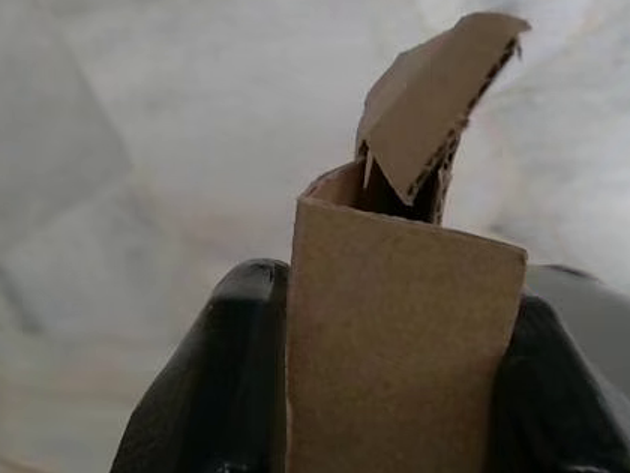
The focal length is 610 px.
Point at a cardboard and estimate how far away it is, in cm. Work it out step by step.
Pixel: (402, 304)
Opposite edges: (288, 301), (516, 308)
Size in the image = √((516 − 288)² + (308 − 301)²) = 228 px
True size ≈ 2.8 cm
Depth = focal length × true size ÷ size in the image = 610 × 2.8 ÷ 228 = 7.5 cm
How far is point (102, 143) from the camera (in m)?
0.662
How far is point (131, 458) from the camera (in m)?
0.062
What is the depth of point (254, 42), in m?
0.632
